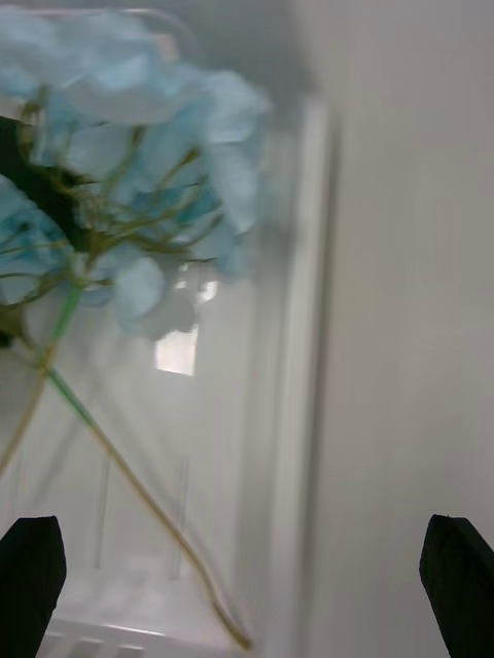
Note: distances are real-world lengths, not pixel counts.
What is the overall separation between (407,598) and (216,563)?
0.115m

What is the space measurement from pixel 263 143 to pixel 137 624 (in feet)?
1.052

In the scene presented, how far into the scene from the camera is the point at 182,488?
0.255 meters

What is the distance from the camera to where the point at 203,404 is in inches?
10.16

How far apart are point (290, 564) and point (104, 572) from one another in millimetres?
118

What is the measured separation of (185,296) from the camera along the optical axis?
26.6 cm

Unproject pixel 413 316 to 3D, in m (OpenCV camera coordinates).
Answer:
(0.105, -0.008, 0.251)

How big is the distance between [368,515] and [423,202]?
0.653 ft

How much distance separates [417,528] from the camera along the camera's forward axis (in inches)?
9.42

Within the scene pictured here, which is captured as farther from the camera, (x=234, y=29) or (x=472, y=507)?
(x=234, y=29)

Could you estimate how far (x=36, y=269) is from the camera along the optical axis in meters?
0.246

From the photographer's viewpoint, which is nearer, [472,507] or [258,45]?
[472,507]

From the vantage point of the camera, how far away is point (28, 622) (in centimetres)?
8.6

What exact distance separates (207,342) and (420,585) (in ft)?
0.636

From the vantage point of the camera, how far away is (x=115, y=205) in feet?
0.694

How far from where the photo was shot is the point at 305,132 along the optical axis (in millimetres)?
268

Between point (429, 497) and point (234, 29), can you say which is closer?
point (429, 497)

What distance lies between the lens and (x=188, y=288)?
0.266 meters

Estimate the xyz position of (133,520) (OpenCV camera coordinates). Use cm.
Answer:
(-7.1, 12.2, 25.6)

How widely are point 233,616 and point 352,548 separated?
0.277ft

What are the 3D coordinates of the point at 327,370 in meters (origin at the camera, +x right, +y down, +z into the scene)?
(0.052, 0.026, 0.253)
